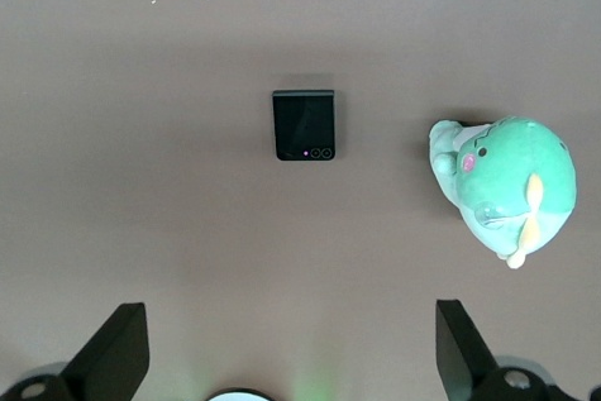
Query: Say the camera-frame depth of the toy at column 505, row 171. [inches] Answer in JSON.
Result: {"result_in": 16.0}
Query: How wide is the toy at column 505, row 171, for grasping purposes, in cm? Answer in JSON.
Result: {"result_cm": 10.1}
